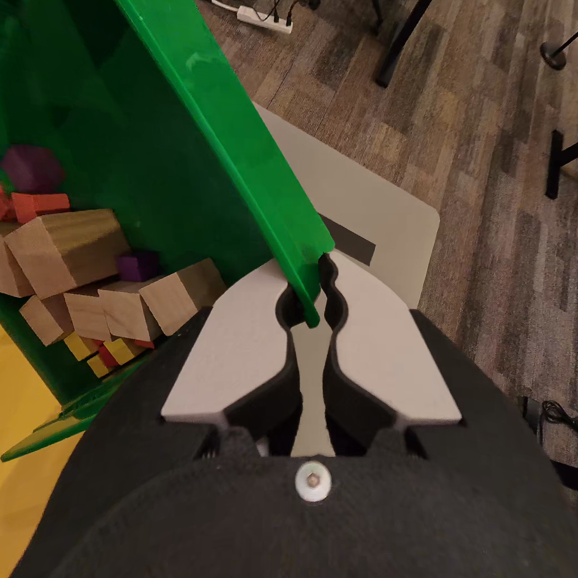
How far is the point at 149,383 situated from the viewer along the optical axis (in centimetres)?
7.3

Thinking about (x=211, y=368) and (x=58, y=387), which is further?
(x=58, y=387)

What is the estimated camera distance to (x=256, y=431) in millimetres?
71

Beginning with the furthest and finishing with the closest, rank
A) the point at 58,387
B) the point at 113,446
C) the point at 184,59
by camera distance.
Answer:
1. the point at 58,387
2. the point at 184,59
3. the point at 113,446

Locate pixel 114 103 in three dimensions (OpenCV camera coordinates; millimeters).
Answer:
(-112, -122, 198)

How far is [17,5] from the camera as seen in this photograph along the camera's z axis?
0.535 ft

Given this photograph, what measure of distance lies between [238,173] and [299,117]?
1.517m

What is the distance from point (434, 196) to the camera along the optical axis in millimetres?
1498

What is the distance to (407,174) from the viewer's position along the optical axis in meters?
1.484

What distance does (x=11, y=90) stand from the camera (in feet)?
0.639

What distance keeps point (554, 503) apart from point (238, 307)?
8.3 cm

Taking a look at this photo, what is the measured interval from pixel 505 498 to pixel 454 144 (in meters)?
2.019

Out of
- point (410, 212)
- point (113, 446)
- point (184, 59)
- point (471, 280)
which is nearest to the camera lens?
point (113, 446)

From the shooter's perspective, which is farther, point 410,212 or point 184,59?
point 410,212

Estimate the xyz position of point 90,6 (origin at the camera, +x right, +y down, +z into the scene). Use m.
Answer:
(-0.108, -0.156, 0.166)

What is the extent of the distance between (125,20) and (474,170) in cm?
193.5

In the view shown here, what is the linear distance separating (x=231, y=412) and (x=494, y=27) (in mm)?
3075

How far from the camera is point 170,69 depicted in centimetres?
10.2

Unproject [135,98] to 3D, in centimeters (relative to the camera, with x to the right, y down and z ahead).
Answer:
(-9.7, -12.3, 19.3)

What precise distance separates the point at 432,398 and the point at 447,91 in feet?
7.395

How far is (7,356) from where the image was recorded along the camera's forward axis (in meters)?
0.388

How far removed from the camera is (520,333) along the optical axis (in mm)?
1455

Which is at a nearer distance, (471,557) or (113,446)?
(471,557)
